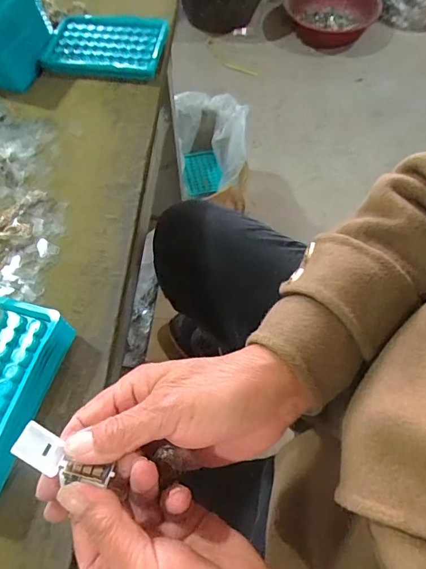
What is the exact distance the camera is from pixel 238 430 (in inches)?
9.18

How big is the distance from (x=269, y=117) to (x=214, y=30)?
482 millimetres

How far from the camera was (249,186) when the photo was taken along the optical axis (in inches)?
51.14

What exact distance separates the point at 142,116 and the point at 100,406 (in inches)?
12.74

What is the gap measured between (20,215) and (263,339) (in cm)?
26.5

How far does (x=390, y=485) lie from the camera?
0.204 m

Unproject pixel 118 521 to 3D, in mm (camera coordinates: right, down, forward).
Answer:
(-48, 120, 217)

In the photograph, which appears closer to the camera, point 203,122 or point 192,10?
point 203,122

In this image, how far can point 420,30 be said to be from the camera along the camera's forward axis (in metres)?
1.642

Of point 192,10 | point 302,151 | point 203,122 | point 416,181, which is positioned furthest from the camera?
point 192,10

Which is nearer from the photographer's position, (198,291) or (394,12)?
(198,291)

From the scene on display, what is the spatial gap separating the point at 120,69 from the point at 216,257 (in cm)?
23.4

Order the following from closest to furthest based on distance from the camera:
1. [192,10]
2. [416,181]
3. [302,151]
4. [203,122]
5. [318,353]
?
[318,353] < [416,181] < [203,122] < [302,151] < [192,10]

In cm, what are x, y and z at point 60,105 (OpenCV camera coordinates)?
(-16.6, -19.4, 46.3)

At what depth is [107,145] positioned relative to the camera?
44.0 centimetres

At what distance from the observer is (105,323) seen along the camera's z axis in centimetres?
34.2

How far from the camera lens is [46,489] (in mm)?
227

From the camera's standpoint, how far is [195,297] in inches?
19.62

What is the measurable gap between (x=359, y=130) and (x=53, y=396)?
53.85 inches

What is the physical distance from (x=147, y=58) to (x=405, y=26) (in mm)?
1612

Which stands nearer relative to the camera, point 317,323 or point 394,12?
point 317,323

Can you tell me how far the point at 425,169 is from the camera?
294mm

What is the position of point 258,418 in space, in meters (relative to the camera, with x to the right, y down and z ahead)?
(0.025, 0.074, 0.237)
